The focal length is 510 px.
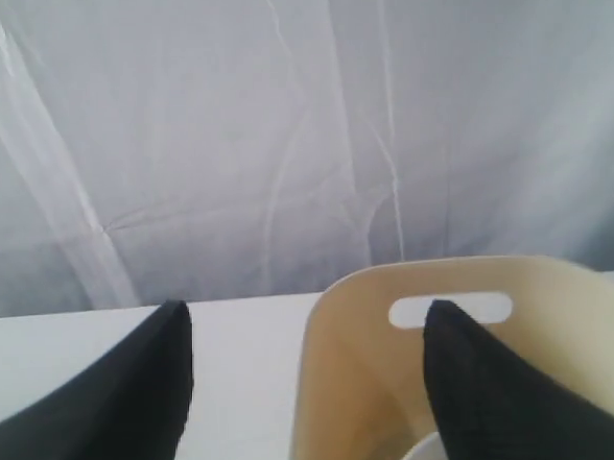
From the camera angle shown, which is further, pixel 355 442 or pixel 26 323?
pixel 26 323

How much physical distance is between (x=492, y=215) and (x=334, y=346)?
294 millimetres

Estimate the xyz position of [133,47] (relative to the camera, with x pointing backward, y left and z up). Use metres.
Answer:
(-0.442, 0.152, 0.160)

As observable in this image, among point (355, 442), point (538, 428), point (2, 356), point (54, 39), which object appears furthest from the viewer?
point (2, 356)

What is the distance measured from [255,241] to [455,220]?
0.721 feet

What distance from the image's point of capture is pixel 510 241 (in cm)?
56.6

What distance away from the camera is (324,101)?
470 mm

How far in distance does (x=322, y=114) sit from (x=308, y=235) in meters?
0.15

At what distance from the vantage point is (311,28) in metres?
0.43

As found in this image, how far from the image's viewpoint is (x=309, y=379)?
292mm

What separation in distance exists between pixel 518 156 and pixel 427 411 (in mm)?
259

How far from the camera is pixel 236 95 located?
18.45 inches

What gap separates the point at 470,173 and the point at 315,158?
156 millimetres

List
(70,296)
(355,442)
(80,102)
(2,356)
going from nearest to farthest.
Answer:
1. (355,442)
2. (80,102)
3. (2,356)
4. (70,296)

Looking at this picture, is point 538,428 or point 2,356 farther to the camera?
point 2,356

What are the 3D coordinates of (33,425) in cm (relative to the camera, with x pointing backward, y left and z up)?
(-7.1, 3.7, -2.6)

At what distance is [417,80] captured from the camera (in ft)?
1.49

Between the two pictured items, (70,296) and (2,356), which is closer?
(2,356)

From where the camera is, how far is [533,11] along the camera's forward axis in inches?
16.39

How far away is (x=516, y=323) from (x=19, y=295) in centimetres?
56.9

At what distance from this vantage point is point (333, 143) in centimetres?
49.8

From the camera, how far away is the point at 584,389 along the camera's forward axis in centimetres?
32.2

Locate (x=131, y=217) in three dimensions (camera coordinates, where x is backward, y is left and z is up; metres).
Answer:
(-0.560, 0.192, 0.014)
